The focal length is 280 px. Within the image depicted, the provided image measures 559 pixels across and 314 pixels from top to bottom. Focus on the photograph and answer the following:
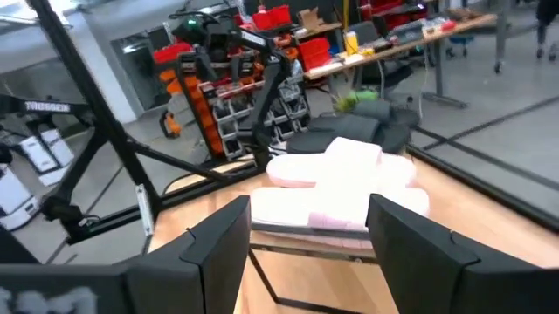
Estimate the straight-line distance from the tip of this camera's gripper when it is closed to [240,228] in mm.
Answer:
32

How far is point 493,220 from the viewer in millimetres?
501

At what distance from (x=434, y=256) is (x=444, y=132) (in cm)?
290.9

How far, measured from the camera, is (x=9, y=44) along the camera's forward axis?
152.14 inches

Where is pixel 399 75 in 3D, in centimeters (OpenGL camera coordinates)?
(125.6, 88.5, -298.0)

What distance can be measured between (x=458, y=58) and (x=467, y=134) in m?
2.78

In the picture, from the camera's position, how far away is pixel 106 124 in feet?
2.47

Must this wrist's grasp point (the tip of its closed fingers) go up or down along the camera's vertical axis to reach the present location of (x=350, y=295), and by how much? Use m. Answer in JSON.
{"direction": "down", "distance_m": 0.202}

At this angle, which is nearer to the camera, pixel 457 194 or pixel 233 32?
pixel 457 194

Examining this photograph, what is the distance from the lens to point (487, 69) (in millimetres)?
3727

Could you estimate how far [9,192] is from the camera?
3.09m

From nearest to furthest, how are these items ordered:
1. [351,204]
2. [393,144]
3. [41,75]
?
[351,204] < [393,144] < [41,75]

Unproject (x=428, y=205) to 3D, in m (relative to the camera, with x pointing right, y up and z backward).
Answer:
(0.177, -0.056, -0.338)

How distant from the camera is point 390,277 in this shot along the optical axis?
8.7 centimetres

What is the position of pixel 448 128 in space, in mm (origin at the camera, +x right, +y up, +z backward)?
(1559, 282, -2616)

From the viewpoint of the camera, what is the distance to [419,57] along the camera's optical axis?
10.297 ft

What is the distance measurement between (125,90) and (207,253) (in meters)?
5.56

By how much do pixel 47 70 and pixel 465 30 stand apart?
540.7 centimetres

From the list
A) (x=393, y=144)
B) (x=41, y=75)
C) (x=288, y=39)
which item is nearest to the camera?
(x=393, y=144)

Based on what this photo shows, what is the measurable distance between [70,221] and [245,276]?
64.0 cm

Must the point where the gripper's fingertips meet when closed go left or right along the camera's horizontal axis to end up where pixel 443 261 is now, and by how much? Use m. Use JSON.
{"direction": "right", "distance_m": 0.026}

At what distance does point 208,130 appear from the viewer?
2835 mm

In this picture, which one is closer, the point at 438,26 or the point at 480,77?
the point at 438,26

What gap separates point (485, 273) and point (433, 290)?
0.02 meters

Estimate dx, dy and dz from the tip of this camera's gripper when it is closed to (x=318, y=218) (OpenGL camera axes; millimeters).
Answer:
(34, -53, -231)

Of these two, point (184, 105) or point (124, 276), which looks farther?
point (184, 105)

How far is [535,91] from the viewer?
2.77m
